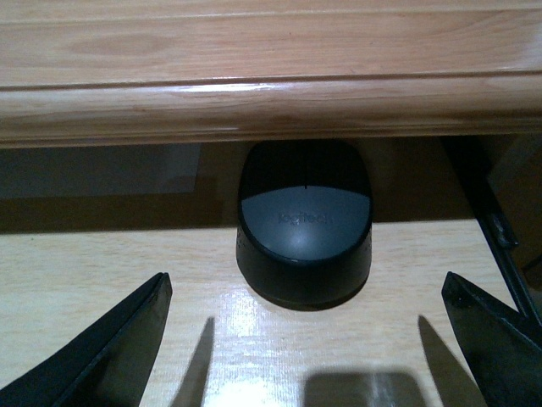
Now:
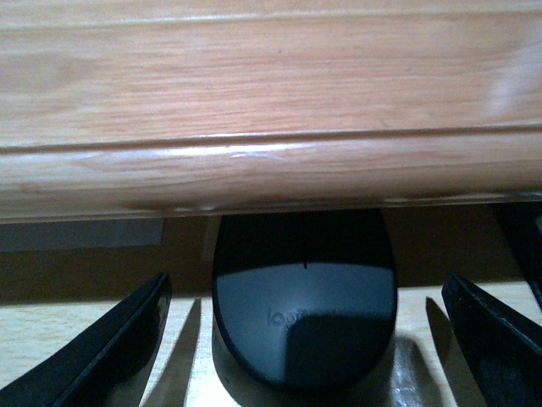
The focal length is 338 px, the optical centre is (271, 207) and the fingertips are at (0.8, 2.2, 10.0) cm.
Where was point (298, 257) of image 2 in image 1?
[301, 182]
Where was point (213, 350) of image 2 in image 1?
[237, 254]
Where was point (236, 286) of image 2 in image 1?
[256, 202]
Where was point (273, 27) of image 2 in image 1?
[286, 19]
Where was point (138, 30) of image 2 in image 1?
[198, 21]
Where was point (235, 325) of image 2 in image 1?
[255, 225]
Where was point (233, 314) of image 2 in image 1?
[254, 218]
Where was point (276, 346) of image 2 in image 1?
[284, 235]
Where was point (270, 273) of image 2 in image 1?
[281, 193]
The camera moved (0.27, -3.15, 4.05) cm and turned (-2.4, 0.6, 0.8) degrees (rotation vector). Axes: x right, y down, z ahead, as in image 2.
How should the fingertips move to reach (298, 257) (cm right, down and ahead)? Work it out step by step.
Same point in image 1: (301, 182)
Lens distortion: small
Without the rotation = (301, 182) rotated by (2.4, -0.6, -0.8) degrees = (297, 167)
Disparity in y = 167 - 257 = -90 px
Pixels from centre = 167 - 207 = -40 px
Depth = (focal length * move down - pixels from centre * move ahead) / disparity = (338 * (-3.15) - (-40) * 4.05) / (-90) = (-1064.7 - (-162)) / (-90) = -902.7 / (-90) = 10.0 cm
Right of the camera = (x - centre x) * depth / focal length = (298 - 271) * 10.0 / 338 = 0.8 cm
Down from the camera = (y - centre y) * depth / focal length = (257 - 207) * 10.0 / 338 = 1.5 cm
From the fingertips = (right, down, depth) - fingertips = (0.8, 1.5, 10.0) - (0.8, 2.2, 10.0) = (0.0, -0.7, 0.0) cm
Would the fingertips close on that exact spot? yes
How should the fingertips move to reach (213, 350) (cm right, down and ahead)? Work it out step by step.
Same point in image 1: (237, 254)
Lens distortion: small
Without the rotation = (237, 254) rotated by (2.4, -0.6, -0.8) degrees = (234, 240)
Disparity in y = 240 - 350 = -110 px
Pixels from centre = 240 - 207 = 33 px
Depth = (focal length * move down - pixels from centre * move ahead) / disparity = (338 * (-3.15) - 33 * 4.05) / (-110) = (-1064.7 - 133.65) / (-110) = -1198.35 / (-110) = 10.9 cm
Right of the camera = (x - centre x) * depth / focal length = (213 - 271) * 10.9 / 338 = -1.9 cm
Down from the camera = (y - centre y) * depth / focal length = (350 - 207) * 10.9 / 338 = 4.6 cm
From the fingertips = (right, down, depth) - fingertips = (-1.9, 4.6, 10.9) - (0.8, 2.2, 10.0) = (-2.7, 2.4, 0.9) cm
Would the fingertips close on that exact spot? no
